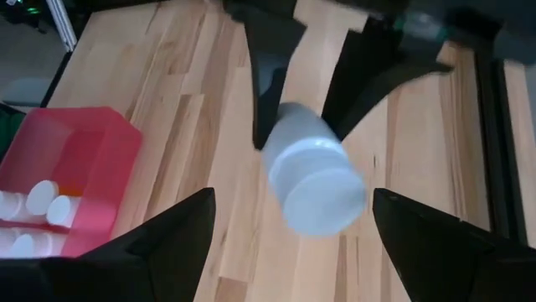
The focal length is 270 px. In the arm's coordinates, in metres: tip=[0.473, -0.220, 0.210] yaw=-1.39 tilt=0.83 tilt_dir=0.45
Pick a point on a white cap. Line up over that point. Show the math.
White cap: pixel (43, 193)
Spot straight below the gripper: (299, 197)
Gap right in the image ~ -0.369 m
Gap up in the image ~ 0.069 m
Image right, in the arm's axes = (cos(yaw), sin(yaw)) = (cos(-1.39), sin(-1.39)) = (0.180, -0.984)
Image up, in the arm's axes = (-sin(yaw), cos(yaw)) = (0.984, 0.180)
Move = gap right * image right + gap up * image up = -0.369 * (0.180, -0.984) + 0.069 * (0.984, 0.180) = (0.001, 0.376) m
New position = tip + move = (0.473, -0.220) + (0.001, 0.376) = (0.474, 0.156) m
Distance to move = sqrt(0.001**2 + 0.376**2) = 0.376 m
Already lined up (within 0.02 m)? 0.376 >= 0.02, so no
